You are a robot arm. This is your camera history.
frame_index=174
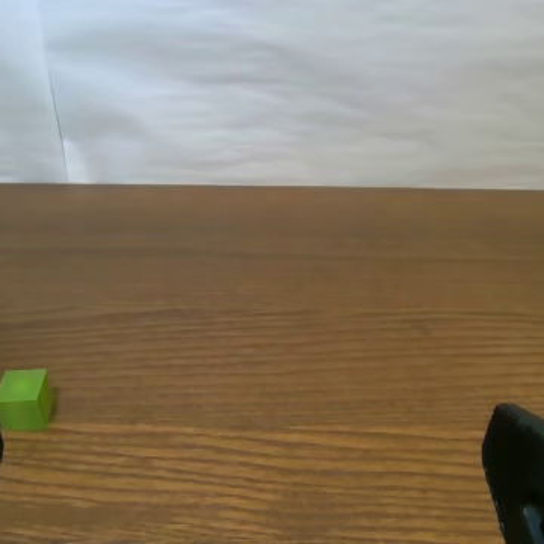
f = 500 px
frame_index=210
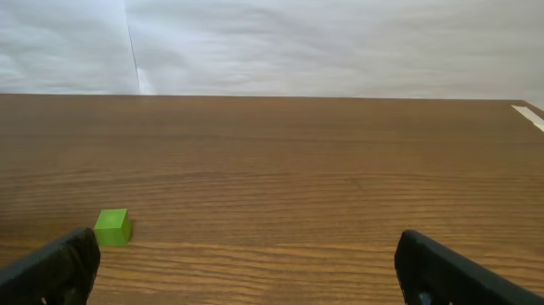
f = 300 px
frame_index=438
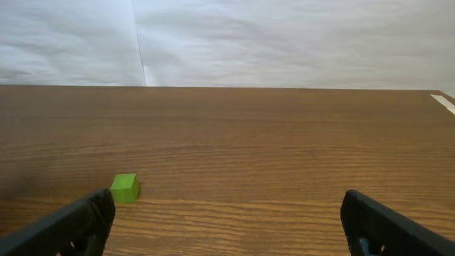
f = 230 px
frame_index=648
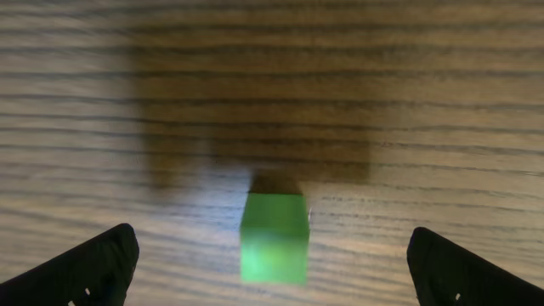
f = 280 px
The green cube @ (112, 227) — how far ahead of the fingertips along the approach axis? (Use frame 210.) About 12.8 cm
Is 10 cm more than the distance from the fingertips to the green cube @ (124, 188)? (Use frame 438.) Nope
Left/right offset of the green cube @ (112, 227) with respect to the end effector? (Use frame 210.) 14.0 cm left
